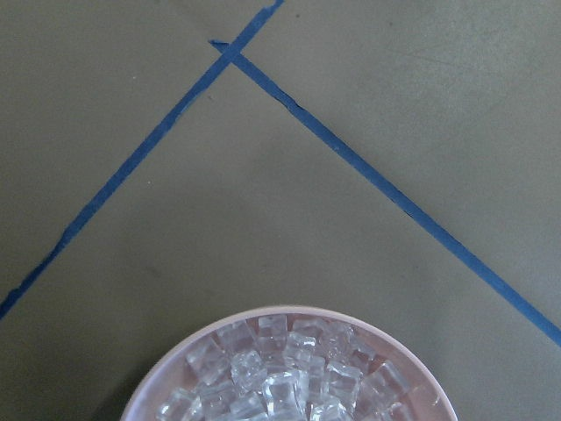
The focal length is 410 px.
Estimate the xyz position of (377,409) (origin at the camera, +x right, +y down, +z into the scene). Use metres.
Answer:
(0.064, 0.133, 0.270)

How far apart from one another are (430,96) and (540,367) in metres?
0.236

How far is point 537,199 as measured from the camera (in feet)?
1.066

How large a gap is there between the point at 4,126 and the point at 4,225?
79 mm

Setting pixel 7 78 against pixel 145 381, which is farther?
pixel 7 78

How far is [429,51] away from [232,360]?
10.97 inches

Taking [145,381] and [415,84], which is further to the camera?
[415,84]

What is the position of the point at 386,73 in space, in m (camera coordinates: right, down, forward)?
(0.084, -0.109, 0.324)

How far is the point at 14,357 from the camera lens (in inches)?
12.71

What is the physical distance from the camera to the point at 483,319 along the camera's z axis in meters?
0.325

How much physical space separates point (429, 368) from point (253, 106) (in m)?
0.253

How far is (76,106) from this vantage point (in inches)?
12.72

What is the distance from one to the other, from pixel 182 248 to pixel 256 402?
12.8 cm

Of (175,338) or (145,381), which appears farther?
(175,338)

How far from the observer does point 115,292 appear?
32.3 centimetres

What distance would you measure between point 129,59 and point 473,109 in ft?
0.912

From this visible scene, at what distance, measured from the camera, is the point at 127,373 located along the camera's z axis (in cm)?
32.3

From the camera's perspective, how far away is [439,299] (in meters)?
0.324

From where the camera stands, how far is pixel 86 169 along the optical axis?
323 millimetres

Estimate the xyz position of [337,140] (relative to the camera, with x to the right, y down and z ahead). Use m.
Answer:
(0.044, -0.055, 0.324)

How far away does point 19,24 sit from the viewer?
32.3 centimetres
